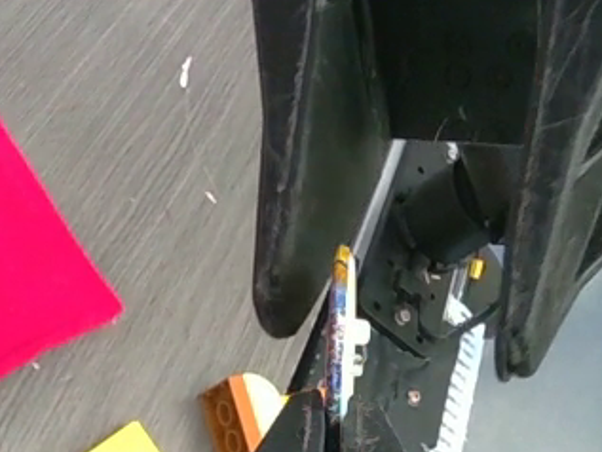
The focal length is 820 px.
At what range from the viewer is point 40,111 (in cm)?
46.6

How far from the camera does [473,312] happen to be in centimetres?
61.0

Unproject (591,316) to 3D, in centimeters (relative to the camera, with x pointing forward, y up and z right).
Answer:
(71.4, -8.0, 25.9)

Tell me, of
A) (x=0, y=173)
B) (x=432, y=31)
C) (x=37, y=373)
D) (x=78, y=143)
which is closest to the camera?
(x=432, y=31)

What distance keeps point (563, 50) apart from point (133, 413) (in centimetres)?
32.9

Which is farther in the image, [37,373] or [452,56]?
[37,373]

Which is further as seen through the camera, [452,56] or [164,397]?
[164,397]

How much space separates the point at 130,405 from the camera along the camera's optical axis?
16.41 inches

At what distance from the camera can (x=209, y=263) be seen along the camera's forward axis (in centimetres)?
48.8

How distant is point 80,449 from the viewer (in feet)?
1.281

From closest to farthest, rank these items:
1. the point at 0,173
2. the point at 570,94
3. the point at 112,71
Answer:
the point at 570,94
the point at 0,173
the point at 112,71

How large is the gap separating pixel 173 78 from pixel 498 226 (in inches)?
9.08

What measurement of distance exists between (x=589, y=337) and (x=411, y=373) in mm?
237

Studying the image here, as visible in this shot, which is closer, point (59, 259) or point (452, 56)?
point (452, 56)

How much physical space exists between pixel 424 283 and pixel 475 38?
1.306 ft

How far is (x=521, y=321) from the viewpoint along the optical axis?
0.135m

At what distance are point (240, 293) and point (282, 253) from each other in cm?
34.1

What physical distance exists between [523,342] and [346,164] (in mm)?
62

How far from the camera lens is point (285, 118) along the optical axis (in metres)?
0.160

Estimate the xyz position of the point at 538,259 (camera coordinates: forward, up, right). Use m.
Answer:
(0.136, -0.006, 0.040)

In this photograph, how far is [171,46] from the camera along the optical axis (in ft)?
1.802

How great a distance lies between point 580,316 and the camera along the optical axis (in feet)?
2.305

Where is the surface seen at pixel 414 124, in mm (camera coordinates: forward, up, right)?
(209, 25, 29)
